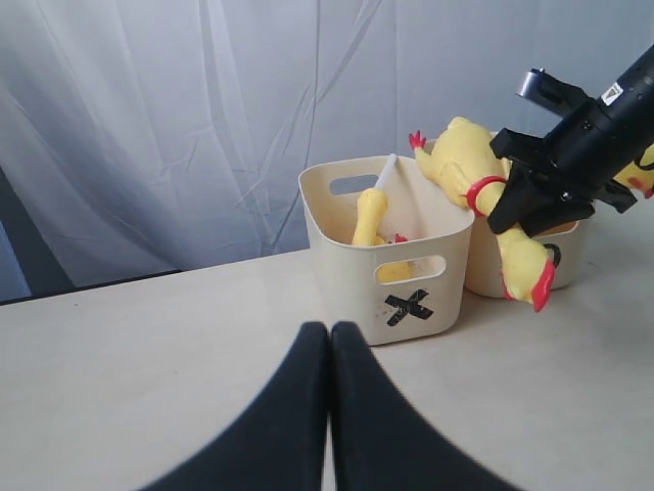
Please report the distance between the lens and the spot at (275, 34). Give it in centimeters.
75.6 cm
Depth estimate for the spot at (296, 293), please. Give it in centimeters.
69.2 cm
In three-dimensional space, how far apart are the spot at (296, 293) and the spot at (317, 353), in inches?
23.6 in
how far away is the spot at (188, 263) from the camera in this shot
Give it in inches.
39.0 in
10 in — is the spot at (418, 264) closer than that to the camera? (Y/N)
N
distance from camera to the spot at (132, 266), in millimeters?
1033 mm
